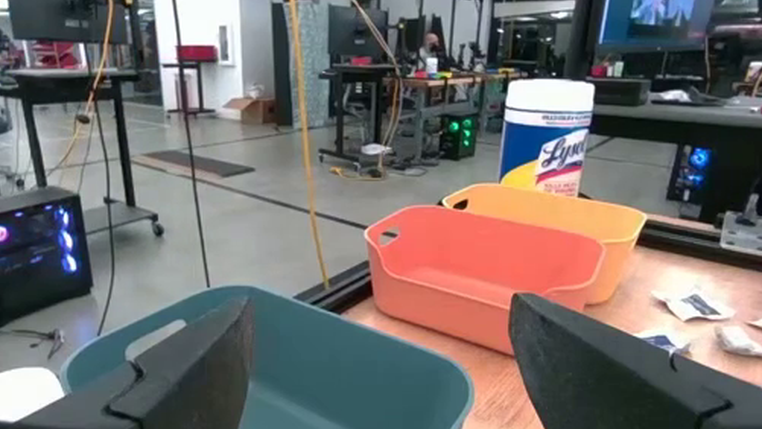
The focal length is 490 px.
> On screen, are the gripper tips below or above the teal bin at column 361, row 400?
above
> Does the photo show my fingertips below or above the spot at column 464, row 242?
below
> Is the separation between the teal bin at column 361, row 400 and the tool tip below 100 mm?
no
